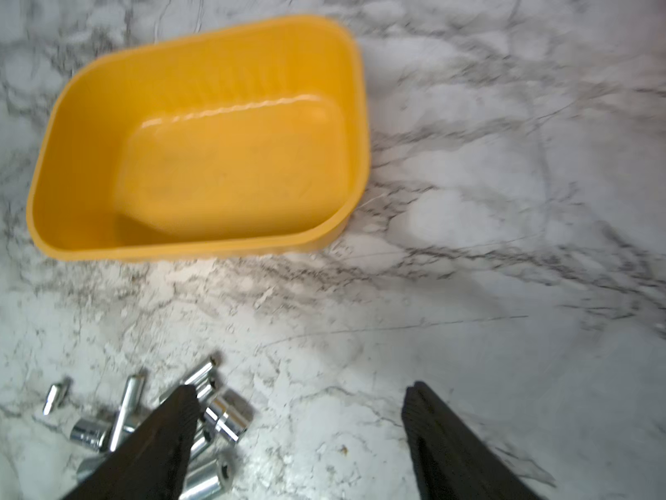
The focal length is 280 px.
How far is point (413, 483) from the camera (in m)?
0.172
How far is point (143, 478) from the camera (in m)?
0.067
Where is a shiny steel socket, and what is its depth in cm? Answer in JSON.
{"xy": [227, 421], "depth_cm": 20.0}
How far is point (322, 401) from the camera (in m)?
0.194
